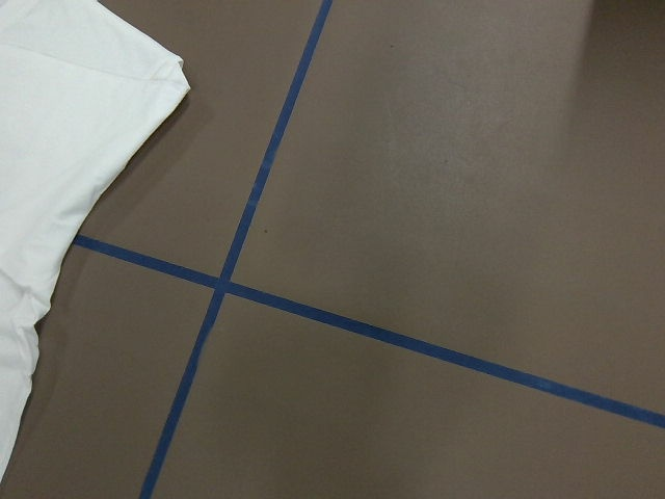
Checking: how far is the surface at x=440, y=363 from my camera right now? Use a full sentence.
The camera sees the surface at x=440, y=363 at a depth of 39.3 centimetres.

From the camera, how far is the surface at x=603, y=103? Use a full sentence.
From the viewpoint of this photo, the surface at x=603, y=103 is 43.3 centimetres away.

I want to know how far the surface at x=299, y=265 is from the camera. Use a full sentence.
The surface at x=299, y=265 has a depth from the camera of 41.8 centimetres.

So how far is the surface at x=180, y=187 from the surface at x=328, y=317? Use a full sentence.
The real-world distance between the surface at x=180, y=187 and the surface at x=328, y=317 is approximately 18.1 centimetres.

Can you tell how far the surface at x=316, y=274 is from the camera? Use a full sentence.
The distance from the camera to the surface at x=316, y=274 is 41.5 centimetres.

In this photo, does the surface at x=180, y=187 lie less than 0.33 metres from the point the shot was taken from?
no

